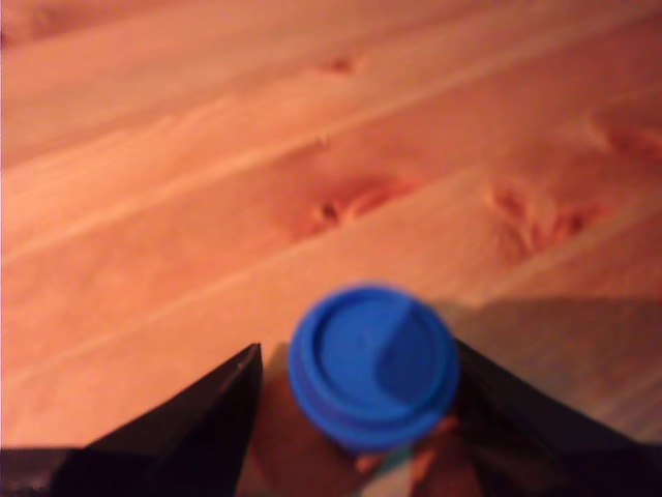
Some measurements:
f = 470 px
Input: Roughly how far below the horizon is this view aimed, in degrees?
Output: 53°
